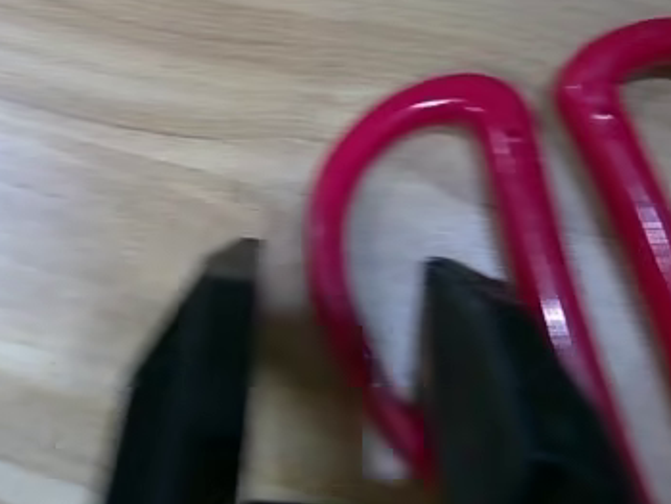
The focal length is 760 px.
<question>Depth to the surface at (541,138), please. Answer in a sentence.</question>
<answer>The depth of the surface at (541,138) is 12.6 centimetres.</answer>
<question>Which of the surface at (50,491) and the surface at (186,457) is at the greater distance from the camera? Answer in a sentence.</question>
<answer>From the camera's viewpoint, the farther of the surface at (50,491) and the surface at (186,457) is the surface at (50,491).</answer>
<question>Can you tell how far the surface at (635,43) is from the camera? Answer in a sentence.</question>
<answer>From the lens, the surface at (635,43) is about 12.1 centimetres away.</answer>
<question>Find the distance between the surface at (20,163) and the camera. Answer in a sentence.</question>
<answer>The photo places the surface at (20,163) at a depth of 13.0 centimetres.</answer>
<question>What's the camera's distance to the surface at (200,213)? Answer in a sentence.</question>
<answer>From the viewpoint of this photo, the surface at (200,213) is 12.6 centimetres away.</answer>
